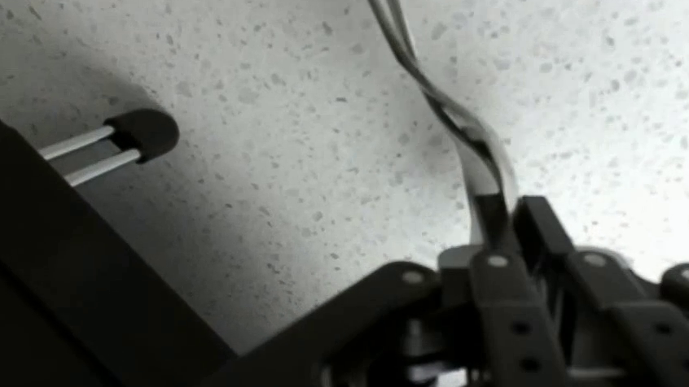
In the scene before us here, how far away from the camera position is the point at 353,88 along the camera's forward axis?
0.639 feet

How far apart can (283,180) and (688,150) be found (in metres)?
0.133

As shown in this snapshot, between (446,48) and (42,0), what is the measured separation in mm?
155

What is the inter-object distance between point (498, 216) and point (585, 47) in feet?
0.183

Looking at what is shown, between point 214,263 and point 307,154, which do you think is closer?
point 307,154

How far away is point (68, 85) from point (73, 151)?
2.39 inches

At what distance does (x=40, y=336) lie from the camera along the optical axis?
15.0cm

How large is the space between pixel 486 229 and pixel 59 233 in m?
0.111

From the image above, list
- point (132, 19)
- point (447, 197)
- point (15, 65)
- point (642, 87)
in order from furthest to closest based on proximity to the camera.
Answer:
point (15, 65), point (132, 19), point (447, 197), point (642, 87)

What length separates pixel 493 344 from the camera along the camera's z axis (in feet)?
0.301

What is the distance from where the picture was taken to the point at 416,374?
0.404 feet

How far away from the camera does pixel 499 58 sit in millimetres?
172

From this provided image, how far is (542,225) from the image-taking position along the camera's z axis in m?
0.144

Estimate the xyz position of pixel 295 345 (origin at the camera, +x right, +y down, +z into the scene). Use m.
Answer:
(-0.008, 0.025, 0.101)

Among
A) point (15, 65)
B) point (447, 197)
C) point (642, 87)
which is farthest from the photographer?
point (15, 65)

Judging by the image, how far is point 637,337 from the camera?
92mm

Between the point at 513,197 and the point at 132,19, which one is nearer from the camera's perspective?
the point at 513,197

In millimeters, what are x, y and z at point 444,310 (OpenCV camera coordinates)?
(20, 24, 119)

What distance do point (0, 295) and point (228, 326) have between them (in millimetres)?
119

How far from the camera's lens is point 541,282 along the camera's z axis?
13.8 centimetres

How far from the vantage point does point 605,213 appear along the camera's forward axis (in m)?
0.177

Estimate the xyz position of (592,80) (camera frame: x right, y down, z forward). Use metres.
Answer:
(0.071, -0.032, 0.164)

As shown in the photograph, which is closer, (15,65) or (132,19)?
(132,19)
